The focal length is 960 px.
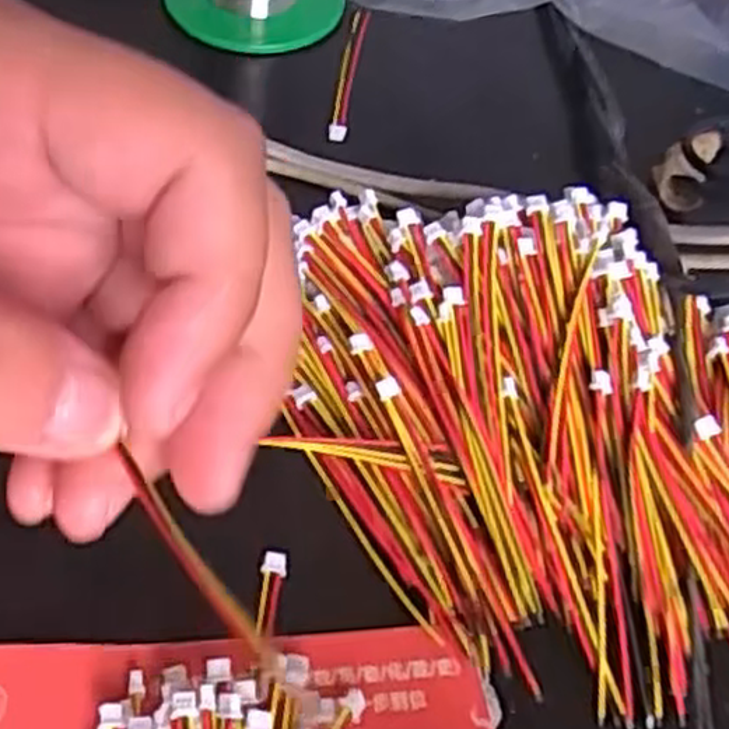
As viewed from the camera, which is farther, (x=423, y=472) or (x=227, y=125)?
(x=423, y=472)

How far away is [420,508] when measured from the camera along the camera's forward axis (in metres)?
0.239

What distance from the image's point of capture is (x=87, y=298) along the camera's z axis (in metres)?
0.169

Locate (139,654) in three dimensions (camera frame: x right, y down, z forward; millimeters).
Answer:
(-49, 60, 217)

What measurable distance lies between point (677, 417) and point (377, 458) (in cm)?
7.2

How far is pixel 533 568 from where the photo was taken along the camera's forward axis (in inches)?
9.39

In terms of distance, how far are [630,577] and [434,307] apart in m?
0.073

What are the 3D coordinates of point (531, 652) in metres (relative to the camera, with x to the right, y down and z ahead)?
(0.034, 0.060, 0.232)

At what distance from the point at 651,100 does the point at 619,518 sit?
7.13 inches

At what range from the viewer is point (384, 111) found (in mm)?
394

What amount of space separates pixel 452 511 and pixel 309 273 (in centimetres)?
7.2

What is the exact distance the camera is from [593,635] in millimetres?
233

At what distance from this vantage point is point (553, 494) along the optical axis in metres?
0.239

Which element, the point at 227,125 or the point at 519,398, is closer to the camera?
the point at 227,125

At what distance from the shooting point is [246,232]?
13.7 cm

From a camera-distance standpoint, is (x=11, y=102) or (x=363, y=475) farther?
(x=363, y=475)

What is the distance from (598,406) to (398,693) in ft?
0.257

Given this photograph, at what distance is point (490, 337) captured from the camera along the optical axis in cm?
24.9

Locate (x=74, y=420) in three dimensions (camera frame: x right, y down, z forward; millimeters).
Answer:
(-45, 8, 149)

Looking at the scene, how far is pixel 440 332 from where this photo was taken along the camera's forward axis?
248mm

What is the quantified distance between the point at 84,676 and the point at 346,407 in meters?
0.088
